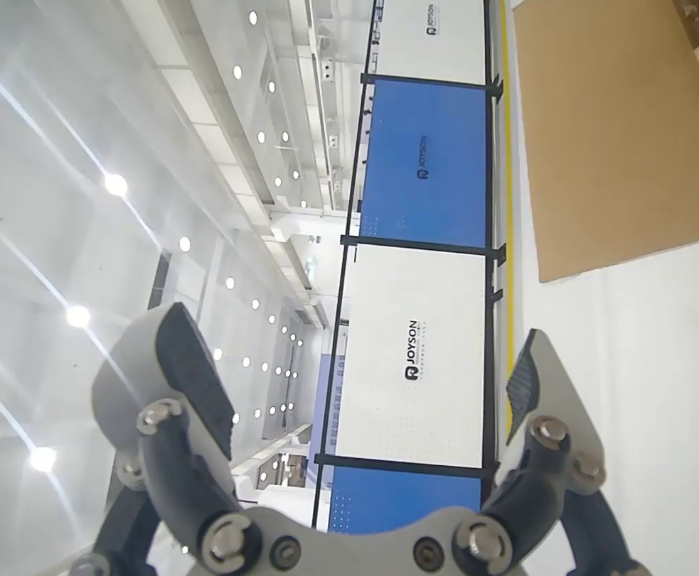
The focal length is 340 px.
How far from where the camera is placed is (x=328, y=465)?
2.062 metres

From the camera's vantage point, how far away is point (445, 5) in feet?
9.830

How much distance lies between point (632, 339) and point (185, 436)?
149.7 centimetres

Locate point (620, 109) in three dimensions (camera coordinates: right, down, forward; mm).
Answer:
(184, -123, 225)

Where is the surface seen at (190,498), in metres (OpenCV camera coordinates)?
(-0.032, 0.042, 0.063)

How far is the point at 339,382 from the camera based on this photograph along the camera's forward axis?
7.277 feet

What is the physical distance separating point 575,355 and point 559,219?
152.5 centimetres

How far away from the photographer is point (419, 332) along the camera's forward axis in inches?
90.13

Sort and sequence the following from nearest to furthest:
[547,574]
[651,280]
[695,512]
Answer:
[695,512] → [651,280] → [547,574]

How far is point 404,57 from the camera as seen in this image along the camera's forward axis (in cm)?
286.2

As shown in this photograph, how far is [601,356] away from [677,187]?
1.405 metres

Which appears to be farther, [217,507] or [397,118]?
[397,118]

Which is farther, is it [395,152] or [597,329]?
[395,152]

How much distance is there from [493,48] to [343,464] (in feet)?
11.403

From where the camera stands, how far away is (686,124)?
187mm

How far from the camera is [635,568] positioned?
2.31 inches

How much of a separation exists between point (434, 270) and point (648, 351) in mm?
1445

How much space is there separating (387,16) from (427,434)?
11.064 ft

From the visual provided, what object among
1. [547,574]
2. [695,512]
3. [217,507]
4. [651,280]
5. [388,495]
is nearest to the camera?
[217,507]

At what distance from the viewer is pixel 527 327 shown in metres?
1.945

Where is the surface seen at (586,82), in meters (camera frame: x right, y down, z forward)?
(0.178, -0.157, 0.253)

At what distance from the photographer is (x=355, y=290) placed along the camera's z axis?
7.823ft

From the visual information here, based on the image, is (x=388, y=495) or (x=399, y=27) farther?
(x=399, y=27)
